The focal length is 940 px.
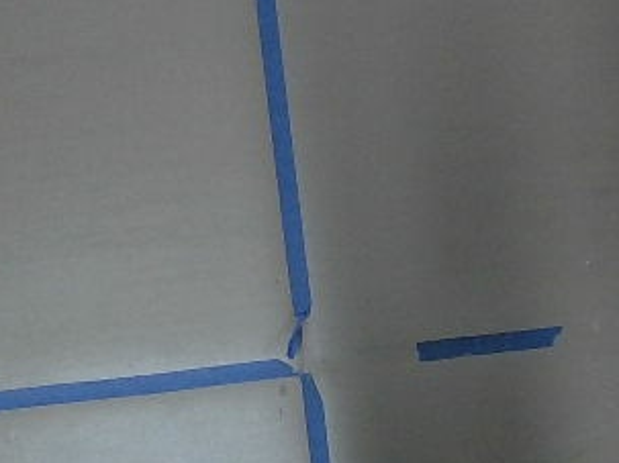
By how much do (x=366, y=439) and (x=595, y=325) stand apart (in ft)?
0.431

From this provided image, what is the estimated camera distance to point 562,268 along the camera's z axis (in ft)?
1.585

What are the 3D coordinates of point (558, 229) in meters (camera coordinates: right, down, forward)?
(0.128, -0.001, 0.484)

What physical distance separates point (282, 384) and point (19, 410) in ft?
0.452

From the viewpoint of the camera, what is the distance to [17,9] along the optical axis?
492 mm

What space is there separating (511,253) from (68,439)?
0.249m

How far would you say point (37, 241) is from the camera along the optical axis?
489mm

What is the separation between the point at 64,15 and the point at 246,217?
13.8cm

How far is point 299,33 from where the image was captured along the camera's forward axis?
488 millimetres

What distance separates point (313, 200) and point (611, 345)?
0.559 feet

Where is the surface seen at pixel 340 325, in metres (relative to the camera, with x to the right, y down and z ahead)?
(0.016, 0.049, 0.485)

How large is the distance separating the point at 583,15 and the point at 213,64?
7.45 inches

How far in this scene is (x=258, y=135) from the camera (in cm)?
48.8

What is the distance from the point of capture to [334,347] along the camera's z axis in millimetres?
485

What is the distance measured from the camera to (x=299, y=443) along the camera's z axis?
0.484 meters

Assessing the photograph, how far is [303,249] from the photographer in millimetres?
486

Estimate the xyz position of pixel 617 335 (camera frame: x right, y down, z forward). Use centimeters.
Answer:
(15.8, 5.4, 48.1)

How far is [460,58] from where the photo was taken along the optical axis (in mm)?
487
